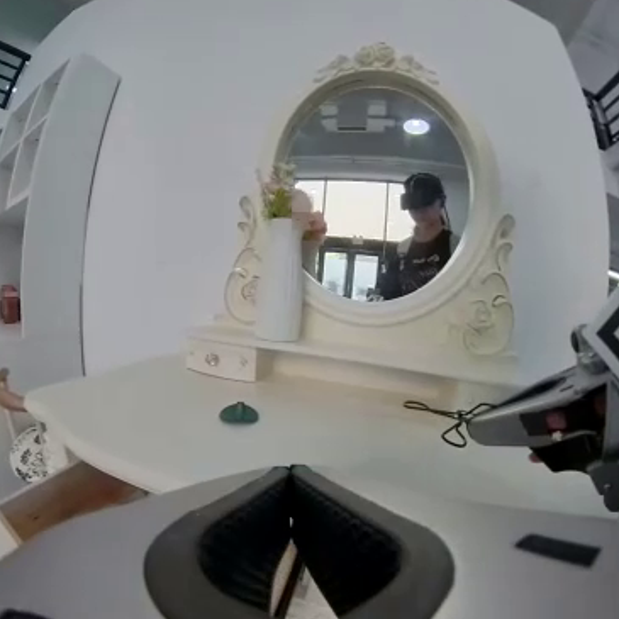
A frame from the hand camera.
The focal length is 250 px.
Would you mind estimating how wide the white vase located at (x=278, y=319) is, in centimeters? 8.4 centimeters
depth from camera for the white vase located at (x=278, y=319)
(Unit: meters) 0.491 meters
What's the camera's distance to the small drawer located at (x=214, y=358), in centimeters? 51.8 centimeters
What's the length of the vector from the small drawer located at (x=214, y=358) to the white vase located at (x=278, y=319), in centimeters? 15.7 centimeters
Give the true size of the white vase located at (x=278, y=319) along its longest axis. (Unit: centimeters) 23.7 centimeters
